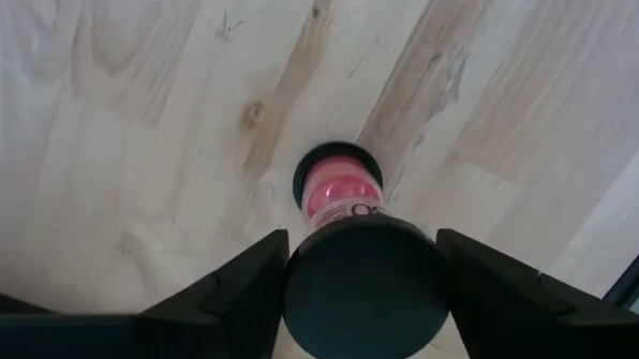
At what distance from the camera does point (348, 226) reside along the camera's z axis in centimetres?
8.6

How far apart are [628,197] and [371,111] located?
14.9 centimetres

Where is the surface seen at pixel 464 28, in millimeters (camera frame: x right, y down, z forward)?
(68, -70, 160)

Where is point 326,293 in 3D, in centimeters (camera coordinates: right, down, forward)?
(0.2, 2.9, 8.9)

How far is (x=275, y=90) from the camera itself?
0.170 metres

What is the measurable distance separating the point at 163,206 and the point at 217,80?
0.074 m

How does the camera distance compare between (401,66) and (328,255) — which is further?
(401,66)

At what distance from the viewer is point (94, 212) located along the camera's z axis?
0.630 ft

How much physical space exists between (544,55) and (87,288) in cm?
27.7

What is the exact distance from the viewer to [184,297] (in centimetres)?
6.5

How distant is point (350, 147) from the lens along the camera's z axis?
176mm

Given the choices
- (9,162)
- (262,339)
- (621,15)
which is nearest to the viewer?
(262,339)

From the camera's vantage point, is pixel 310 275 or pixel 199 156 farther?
pixel 199 156

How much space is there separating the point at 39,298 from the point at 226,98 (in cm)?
16.8

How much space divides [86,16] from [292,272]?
0.526 feet

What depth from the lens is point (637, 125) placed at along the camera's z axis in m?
0.170

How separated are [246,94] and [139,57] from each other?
0.053 metres

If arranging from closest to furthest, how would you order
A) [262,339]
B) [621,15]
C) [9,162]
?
[262,339]
[621,15]
[9,162]

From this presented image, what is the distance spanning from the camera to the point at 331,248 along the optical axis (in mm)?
87

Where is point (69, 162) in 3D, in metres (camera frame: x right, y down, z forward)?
(-0.131, -0.009, 0.184)

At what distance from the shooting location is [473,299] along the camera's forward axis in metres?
0.082

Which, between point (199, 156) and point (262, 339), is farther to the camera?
point (199, 156)

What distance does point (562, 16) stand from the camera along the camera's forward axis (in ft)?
0.514
